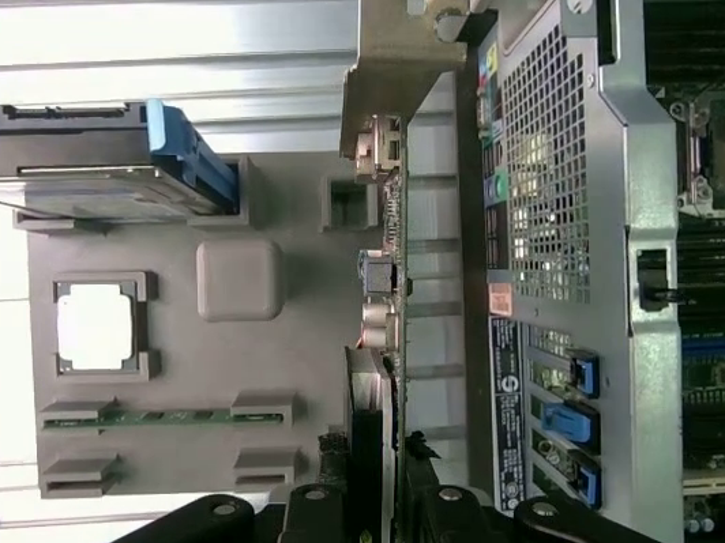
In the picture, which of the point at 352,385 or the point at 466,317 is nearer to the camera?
the point at 352,385

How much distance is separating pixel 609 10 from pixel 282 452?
0.916 feet

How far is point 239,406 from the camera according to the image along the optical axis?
0.307 meters

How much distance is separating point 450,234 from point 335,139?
0.093 m

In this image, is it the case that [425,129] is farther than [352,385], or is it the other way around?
[425,129]

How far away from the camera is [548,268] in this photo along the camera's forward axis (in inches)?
9.43

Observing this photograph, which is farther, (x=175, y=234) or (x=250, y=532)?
(x=175, y=234)

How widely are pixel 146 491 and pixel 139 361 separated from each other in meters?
0.084

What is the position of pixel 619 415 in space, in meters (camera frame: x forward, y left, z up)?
(0.181, -0.087, -0.049)

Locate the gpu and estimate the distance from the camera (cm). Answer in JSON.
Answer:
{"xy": [375, 364], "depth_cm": 14.3}

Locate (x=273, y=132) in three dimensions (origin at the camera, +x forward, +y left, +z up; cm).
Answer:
(33.6, 5.6, 8.6)

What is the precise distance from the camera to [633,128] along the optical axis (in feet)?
0.566

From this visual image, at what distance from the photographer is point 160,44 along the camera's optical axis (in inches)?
13.09

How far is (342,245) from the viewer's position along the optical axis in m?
0.333

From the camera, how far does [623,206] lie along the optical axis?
0.175 metres

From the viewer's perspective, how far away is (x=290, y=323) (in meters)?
0.331

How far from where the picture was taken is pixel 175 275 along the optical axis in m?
0.326

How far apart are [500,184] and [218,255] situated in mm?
171
